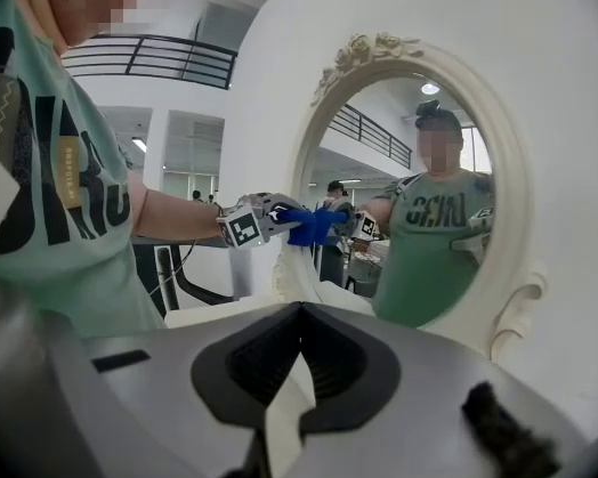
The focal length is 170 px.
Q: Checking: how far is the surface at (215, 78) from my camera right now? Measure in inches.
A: 70.6 inches
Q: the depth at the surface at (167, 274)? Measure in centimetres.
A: 66.7 centimetres
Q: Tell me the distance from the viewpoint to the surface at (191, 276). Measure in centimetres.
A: 74.0 centimetres
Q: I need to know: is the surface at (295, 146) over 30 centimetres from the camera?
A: Yes
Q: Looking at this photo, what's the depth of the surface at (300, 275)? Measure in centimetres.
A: 50.9 centimetres
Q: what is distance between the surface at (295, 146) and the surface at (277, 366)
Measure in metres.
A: 0.504 metres
